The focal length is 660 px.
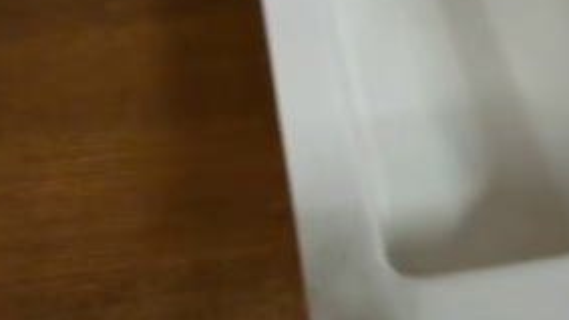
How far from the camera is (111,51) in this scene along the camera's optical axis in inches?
9.43

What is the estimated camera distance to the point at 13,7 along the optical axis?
253 mm

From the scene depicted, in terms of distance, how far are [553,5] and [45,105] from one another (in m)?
0.175

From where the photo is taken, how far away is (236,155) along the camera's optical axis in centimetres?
21.6

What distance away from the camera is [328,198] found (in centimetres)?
15.7

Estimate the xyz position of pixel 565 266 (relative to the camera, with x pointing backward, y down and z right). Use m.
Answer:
(-0.144, 0.023, 0.060)

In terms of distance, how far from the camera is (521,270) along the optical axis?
0.144 m

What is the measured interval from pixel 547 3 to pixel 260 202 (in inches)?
4.33

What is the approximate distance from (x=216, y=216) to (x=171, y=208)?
0.015 meters

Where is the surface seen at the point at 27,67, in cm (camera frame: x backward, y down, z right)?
(-23.9, -3.5, -9.6)

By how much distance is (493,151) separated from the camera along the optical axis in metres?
0.208

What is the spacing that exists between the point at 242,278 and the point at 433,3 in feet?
0.393

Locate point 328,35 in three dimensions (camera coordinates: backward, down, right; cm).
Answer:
(-18.0, -3.5, 1.2)

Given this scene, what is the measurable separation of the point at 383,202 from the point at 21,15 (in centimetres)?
15.9

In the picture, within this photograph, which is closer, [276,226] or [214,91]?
[276,226]

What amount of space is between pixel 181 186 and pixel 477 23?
0.386ft

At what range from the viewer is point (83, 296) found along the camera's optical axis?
0.653ft

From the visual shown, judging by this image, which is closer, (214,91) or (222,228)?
(222,228)

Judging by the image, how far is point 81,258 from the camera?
8.06 inches

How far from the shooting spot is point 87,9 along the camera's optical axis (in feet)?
0.818

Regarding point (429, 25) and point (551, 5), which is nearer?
point (551, 5)
